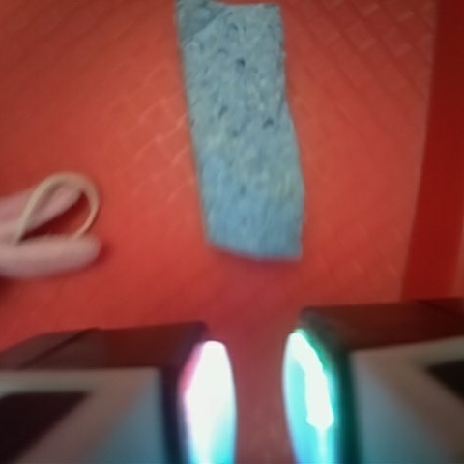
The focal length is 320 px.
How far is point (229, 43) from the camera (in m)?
0.074
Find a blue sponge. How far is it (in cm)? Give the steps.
Location: (246, 145)
Edge pixels: (192, 135), (292, 122)
Span in pixels = sqrt((292 - 192)^2 + (135 - 122)^2) = 101 px
Actual span: about 2.4 cm
Depth = focal length * actual span / span in pixels = 320 * 2.4 / 101 = 7.6 cm
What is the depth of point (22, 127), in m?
0.090
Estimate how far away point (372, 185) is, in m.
0.098
